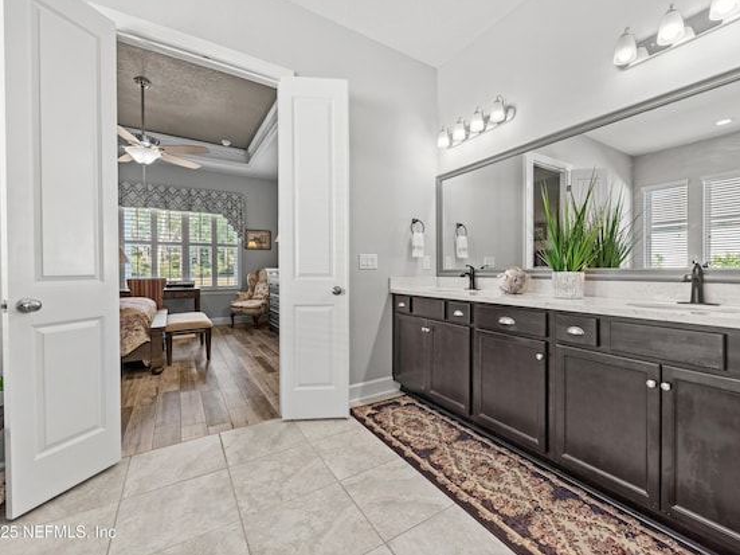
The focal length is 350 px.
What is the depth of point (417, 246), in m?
3.006
